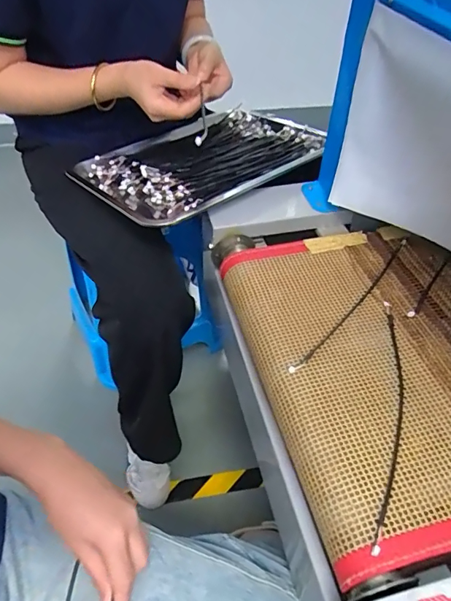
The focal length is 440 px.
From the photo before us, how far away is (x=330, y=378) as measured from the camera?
1.520ft

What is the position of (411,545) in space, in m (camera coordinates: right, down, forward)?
(0.149, 0.197, 0.355)

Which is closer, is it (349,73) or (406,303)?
(406,303)

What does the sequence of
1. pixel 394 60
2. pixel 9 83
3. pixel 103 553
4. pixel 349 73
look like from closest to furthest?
pixel 103 553
pixel 394 60
pixel 349 73
pixel 9 83

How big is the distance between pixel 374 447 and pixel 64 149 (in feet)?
2.203

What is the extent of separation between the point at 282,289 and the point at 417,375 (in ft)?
0.597

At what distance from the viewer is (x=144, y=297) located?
67.5 cm

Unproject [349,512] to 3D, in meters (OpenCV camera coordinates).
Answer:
(0.105, 0.180, 0.376)

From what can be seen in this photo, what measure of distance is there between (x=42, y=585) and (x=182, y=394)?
79.7 centimetres

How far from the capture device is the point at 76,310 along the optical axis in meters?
1.162

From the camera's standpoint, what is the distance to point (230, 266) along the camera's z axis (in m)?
0.586

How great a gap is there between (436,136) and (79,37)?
1.807 feet

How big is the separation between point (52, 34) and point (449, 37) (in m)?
0.564

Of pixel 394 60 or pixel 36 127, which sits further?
pixel 36 127

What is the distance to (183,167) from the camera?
2.352 ft

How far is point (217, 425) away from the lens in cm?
116.0

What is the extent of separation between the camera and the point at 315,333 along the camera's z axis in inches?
19.98

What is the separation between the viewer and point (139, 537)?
0.355m

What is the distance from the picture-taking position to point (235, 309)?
21.84 inches

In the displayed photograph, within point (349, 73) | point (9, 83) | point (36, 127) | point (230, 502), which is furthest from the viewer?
point (230, 502)

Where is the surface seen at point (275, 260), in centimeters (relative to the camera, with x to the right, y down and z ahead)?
(6.6, -5.3, 58.3)

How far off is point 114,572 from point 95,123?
0.651m

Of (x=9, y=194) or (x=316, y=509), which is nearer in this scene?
(x=316, y=509)
